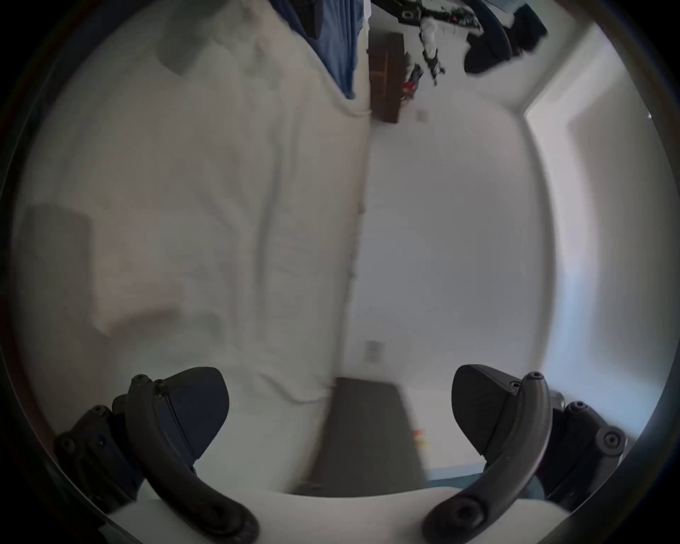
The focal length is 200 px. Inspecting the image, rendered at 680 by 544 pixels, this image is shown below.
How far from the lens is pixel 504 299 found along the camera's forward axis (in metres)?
0.88

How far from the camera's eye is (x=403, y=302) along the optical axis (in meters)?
0.95

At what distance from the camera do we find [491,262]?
88.6 centimetres

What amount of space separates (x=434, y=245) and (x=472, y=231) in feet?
0.78

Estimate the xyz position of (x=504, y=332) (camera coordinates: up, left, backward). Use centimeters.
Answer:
(-34.2, -94.2, -86.6)

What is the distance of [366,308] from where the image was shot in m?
0.97

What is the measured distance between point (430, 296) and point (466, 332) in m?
0.29

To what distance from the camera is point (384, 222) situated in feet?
3.08

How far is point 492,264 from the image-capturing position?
88.6 centimetres

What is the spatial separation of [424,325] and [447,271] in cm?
29.8

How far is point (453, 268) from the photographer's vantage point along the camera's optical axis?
922mm

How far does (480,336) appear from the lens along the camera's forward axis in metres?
0.89

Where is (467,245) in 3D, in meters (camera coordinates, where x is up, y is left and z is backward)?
(0.139, -0.656, -0.899)

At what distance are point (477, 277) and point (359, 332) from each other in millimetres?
690

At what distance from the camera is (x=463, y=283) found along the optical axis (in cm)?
91.5

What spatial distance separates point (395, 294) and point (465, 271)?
39.5cm

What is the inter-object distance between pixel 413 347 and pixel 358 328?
0.30 m

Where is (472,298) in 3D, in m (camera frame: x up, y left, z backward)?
(-0.138, -0.700, -0.906)
